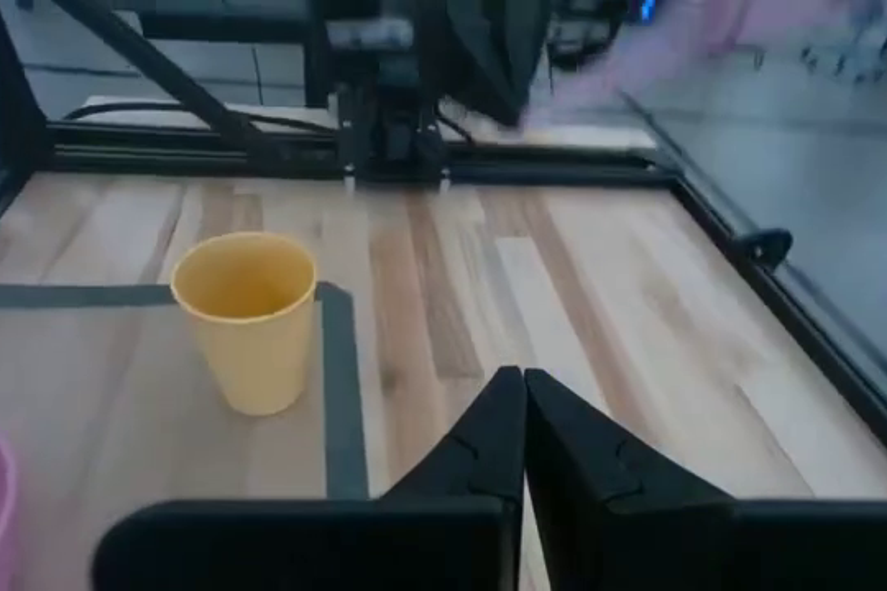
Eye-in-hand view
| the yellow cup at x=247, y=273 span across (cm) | 7.4 |
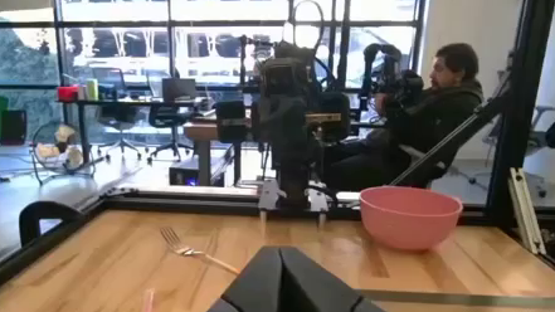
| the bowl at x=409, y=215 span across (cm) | 13.6 |
